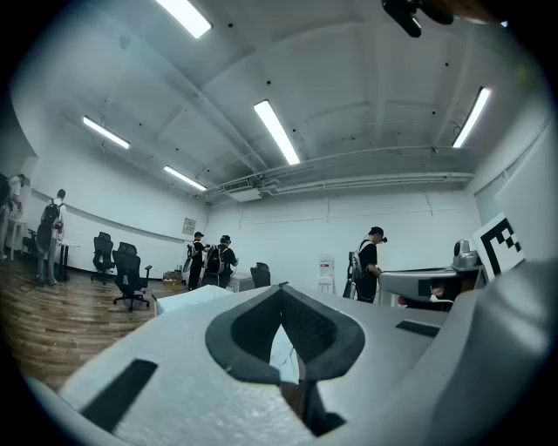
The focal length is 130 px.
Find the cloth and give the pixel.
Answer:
(196, 296)

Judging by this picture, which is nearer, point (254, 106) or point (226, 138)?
point (254, 106)

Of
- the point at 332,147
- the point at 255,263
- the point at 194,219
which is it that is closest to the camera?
the point at 332,147

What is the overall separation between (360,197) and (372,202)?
30.2 centimetres

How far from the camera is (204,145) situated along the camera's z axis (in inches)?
99.21

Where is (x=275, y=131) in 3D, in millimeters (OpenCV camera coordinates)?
(-45, -1215, 1569)

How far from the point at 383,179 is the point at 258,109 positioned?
2535mm

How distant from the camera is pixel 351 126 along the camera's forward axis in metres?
2.136

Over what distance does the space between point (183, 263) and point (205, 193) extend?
8.288 ft

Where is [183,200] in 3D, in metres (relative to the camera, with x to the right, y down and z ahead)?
(-3.241, -0.689, 3.861)

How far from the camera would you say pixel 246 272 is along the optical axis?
3.394m

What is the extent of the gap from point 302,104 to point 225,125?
1.474 m

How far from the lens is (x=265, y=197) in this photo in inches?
153.30

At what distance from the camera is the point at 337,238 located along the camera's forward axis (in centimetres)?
270.1

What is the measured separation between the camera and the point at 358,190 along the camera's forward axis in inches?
110.33

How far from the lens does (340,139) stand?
2.492 meters

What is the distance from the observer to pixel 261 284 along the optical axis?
2.219 meters

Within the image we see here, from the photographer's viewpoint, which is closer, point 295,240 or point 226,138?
point 226,138
